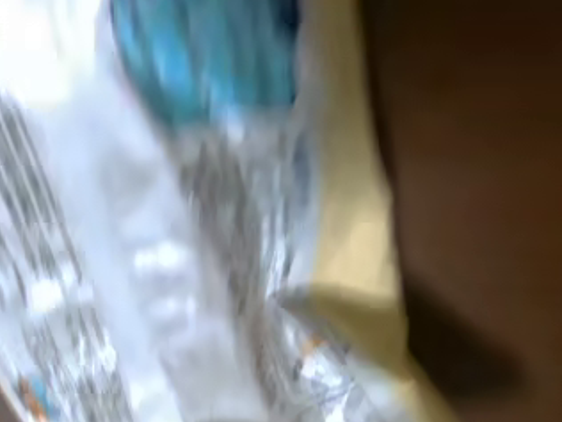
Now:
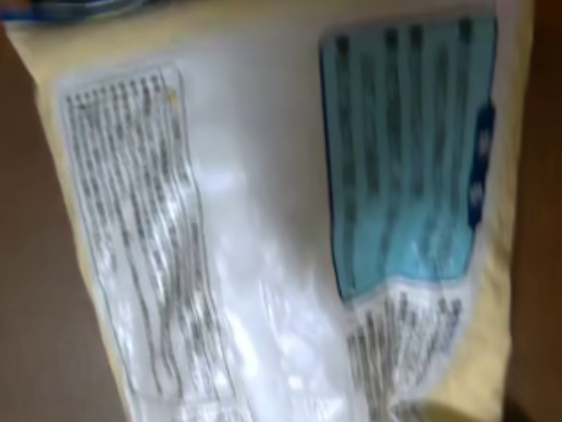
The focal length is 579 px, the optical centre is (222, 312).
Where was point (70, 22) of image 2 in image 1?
out of view
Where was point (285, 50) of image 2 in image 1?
out of view
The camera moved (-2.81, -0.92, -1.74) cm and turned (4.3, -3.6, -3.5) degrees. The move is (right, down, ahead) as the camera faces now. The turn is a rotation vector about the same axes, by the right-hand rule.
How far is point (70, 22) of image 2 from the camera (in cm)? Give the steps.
Match in image 1: out of view, so can't triangulate
Depth ≈ 15.7 cm
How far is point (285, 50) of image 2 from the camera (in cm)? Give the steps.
Match in image 1: out of view, so can't triangulate
Depth ≈ 14.9 cm
